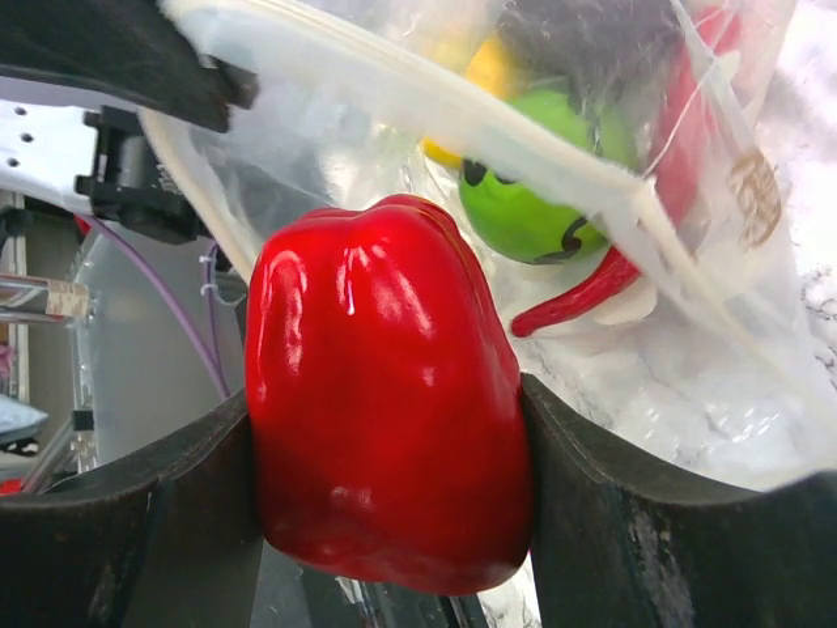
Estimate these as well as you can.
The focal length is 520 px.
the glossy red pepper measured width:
2.4 inches
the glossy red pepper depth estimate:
4.1 inches
